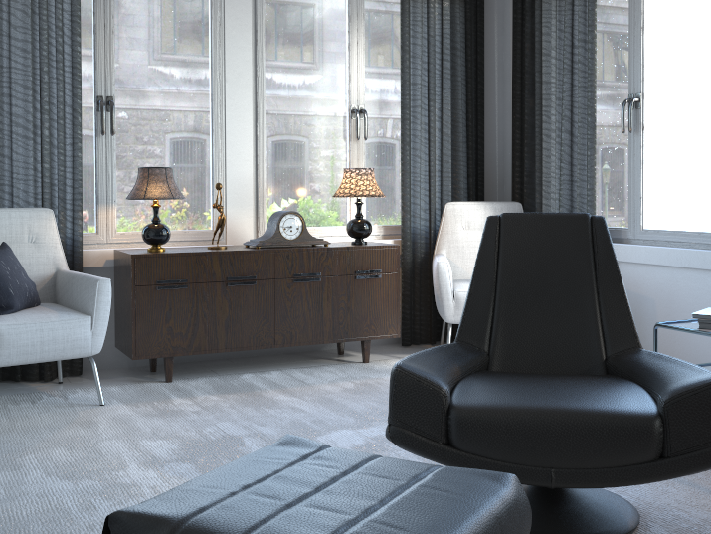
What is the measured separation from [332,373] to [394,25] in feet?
6.78

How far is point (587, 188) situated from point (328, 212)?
4.56ft

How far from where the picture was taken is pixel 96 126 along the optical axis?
4.29 m

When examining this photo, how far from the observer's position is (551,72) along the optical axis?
484 cm

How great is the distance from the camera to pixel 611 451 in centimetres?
218

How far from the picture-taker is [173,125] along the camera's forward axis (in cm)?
450

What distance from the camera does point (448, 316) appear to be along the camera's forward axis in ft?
14.9

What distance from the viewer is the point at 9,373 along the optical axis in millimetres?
4112

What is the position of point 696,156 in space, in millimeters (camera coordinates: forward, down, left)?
(4231, -524, -1604)

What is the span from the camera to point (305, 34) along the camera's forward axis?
479cm

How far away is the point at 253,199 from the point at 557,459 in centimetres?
283

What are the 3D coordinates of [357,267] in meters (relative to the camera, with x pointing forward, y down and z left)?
(4.47, 0.00, -0.01)

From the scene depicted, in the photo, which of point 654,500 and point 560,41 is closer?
point 654,500

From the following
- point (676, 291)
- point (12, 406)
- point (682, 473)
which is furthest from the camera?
point (676, 291)

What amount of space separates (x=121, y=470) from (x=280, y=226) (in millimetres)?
1803

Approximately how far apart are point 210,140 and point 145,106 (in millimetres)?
382

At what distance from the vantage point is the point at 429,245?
509 cm

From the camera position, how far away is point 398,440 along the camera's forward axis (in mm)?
2286

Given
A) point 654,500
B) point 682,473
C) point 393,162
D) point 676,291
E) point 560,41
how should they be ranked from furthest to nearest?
point 393,162 → point 560,41 → point 676,291 → point 654,500 → point 682,473

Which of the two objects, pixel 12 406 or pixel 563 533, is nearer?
pixel 563 533

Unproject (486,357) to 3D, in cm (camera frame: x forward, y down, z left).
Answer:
(273, 27, -40)

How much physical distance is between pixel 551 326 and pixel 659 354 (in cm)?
33

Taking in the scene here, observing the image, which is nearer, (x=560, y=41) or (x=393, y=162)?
(x=560, y=41)
